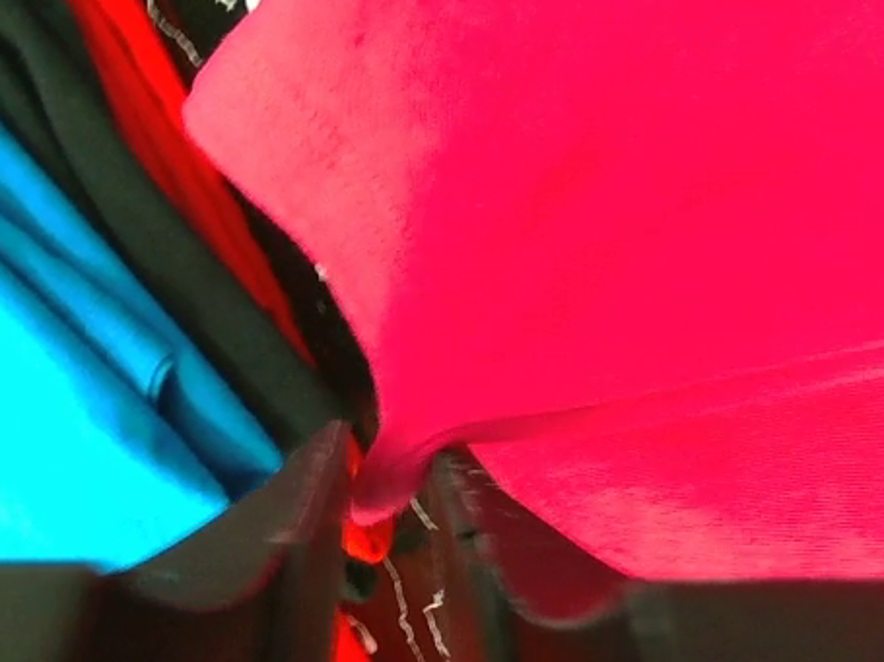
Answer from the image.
sideways offset of the blue t-shirt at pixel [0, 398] from fingertips (inches): 3.9 left
gripper advance needed to reach the blue t-shirt (inches): 1.1
finger-to-pink fabric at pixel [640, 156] gap (inches): 2.8
